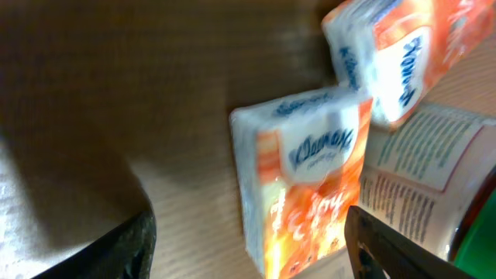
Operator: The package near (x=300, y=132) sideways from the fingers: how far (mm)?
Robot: To line the gripper up with the package near (x=300, y=132), it needs to move 18 mm to the right.
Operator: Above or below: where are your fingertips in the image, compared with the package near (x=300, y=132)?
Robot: In the image, the fingertips are below the package near (x=300, y=132).
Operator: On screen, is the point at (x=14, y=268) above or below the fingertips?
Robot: In the picture, the point at (x=14, y=268) is below the fingertips.
